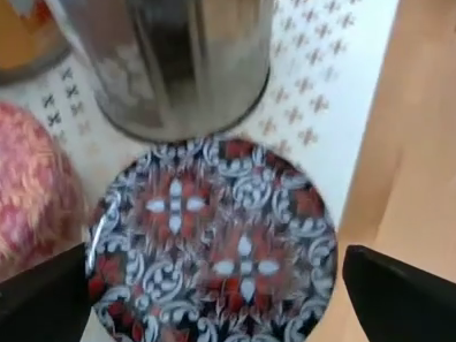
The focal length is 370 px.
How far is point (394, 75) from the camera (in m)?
0.341
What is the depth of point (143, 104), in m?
0.129
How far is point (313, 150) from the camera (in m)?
0.142
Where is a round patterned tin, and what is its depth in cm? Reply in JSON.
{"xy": [211, 252], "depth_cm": 8.9}
